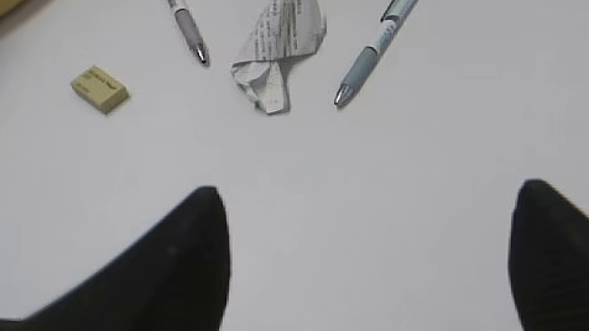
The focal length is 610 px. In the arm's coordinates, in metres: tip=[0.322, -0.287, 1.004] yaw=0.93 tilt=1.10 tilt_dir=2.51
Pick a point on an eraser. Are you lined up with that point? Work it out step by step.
Eraser: pixel (95, 85)
Where the gripper would land, going straight down: below the image
Gap right in the image ≈ -0.183 m
Gap up in the image ≈ 0.212 m
Image right, in the arm's axes = (cos(yaw), sin(yaw)) = (cos(0.93), sin(0.93)) = (0.598, 0.802)
Image up, in the arm's axes = (-sin(yaw), cos(yaw)) = (-0.802, 0.598)
Move = gap right × image right + gap up × image up = -0.183 × (0.598, 0.802) + 0.212 × (-0.802, 0.598) = (-0.279, -0.020) m
Goal = tip + move = (0.322, -0.287) + (-0.279, -0.020) = (0.043, -0.307) m
Length of the move = √((-0.279)² + (-0.020)²) = 0.280 m
Lined up (within 0.02 m)? 0.280 ≥ 0.02, so no
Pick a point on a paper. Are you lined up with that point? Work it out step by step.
Paper: pixel (291, 26)
Where the gripper would land, going straight down: below the image
Gap right in the image ≈ -0.055 m
Gap up in the image ≈ 0.256 m
Image right, in the arm's axes = (cos(yaw), sin(yaw)) = (cos(0.93), sin(0.93)) = (0.598, 0.802)
Image up, in the arm's axes = (-sin(yaw), cos(yaw)) = (-0.802, 0.598)
Move = gap right × image right + gap up × image up = -0.055 × (0.598, 0.802) + 0.256 × (-0.802, 0.598) = (-0.238, 0.109) m
Goal = tip + move = (0.322, -0.287) + (-0.238, 0.109) = (0.084, -0.178) m
Length of the move = √((-0.238)² + 0.109²) = 0.262 m
Lined up (within 0.02 m)? 0.262 ≥ 0.02, so no
